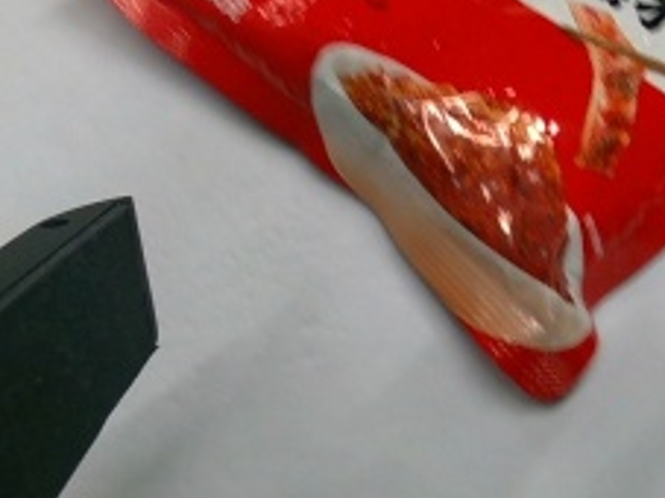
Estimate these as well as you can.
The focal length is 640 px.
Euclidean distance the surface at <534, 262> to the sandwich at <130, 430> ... not in frame
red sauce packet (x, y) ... <478, 80>
